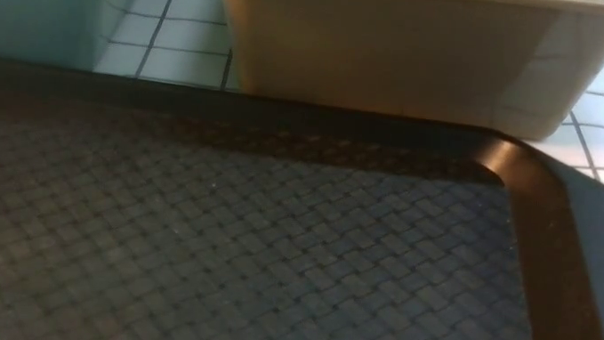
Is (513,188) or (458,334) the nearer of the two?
(458,334)

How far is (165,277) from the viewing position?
12.48 inches

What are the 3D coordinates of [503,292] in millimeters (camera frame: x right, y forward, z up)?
(82, 331, -50)

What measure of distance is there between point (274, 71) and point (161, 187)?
9.6 cm

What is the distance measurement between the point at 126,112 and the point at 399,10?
14.4cm

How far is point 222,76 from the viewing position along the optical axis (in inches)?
18.39

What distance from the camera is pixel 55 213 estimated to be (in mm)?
342

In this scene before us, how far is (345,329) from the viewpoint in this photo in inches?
11.98

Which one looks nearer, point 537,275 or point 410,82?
point 537,275

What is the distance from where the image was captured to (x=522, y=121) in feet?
1.402

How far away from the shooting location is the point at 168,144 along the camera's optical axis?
1.280ft

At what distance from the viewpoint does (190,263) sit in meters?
0.325

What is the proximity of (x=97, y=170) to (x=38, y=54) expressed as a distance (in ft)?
0.329

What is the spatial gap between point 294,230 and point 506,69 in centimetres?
13.5

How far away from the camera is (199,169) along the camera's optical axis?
1.236 feet

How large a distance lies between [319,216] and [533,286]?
9.4 cm

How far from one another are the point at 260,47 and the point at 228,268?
0.133m

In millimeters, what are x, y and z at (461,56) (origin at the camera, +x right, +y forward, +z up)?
(76, 396, 54)

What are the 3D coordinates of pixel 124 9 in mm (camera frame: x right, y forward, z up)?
(-110, 500, 99)

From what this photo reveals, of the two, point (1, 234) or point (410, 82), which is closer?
point (1, 234)

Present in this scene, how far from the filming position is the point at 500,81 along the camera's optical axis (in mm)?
406
